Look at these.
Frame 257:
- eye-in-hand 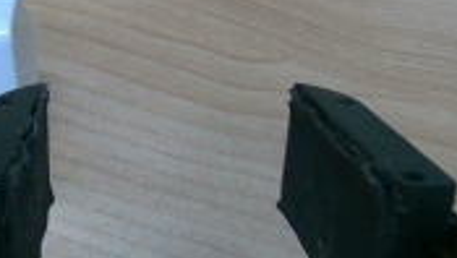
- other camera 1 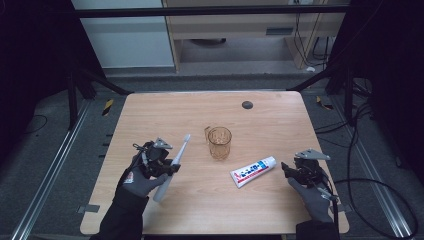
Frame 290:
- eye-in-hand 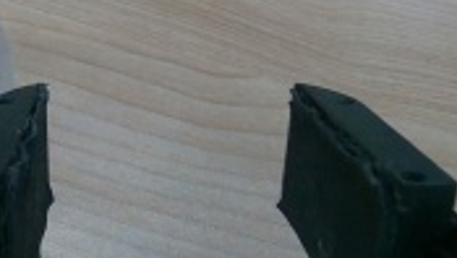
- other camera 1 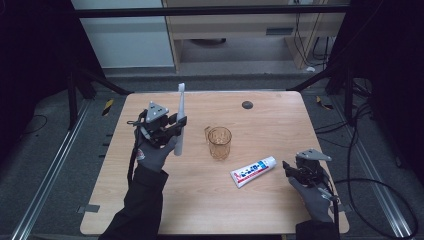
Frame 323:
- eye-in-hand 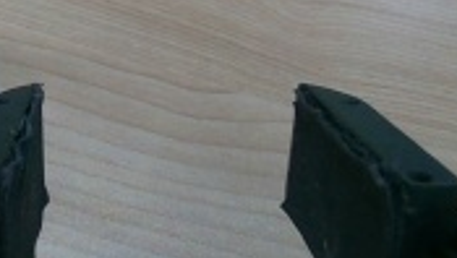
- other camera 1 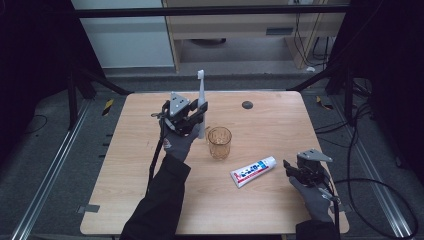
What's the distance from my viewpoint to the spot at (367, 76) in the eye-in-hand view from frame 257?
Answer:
18.3 centimetres.
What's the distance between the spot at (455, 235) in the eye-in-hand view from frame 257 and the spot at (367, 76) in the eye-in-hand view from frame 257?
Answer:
11.1 centimetres.
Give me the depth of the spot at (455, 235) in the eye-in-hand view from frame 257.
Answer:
7.6 centimetres.
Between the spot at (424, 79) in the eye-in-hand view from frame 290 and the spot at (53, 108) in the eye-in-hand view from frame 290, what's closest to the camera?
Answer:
The spot at (53, 108) in the eye-in-hand view from frame 290.
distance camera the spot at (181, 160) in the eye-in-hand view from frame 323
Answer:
16.5 centimetres.
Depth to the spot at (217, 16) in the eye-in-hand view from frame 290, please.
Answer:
19.0 centimetres.
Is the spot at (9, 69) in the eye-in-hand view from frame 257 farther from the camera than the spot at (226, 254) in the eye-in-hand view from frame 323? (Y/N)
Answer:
N.
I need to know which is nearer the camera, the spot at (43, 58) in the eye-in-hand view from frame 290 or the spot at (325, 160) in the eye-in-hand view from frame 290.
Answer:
The spot at (325, 160) in the eye-in-hand view from frame 290.
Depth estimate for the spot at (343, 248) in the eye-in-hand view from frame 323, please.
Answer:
9.0 centimetres.
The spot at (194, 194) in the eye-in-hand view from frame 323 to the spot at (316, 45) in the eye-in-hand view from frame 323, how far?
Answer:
7.2 centimetres.
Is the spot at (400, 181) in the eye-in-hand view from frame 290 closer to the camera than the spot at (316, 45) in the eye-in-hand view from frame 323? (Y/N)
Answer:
Y.
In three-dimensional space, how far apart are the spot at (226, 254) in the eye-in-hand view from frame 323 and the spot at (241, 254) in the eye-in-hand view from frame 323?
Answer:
0.4 centimetres.
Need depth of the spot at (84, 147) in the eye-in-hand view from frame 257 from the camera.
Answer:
15.3 centimetres.
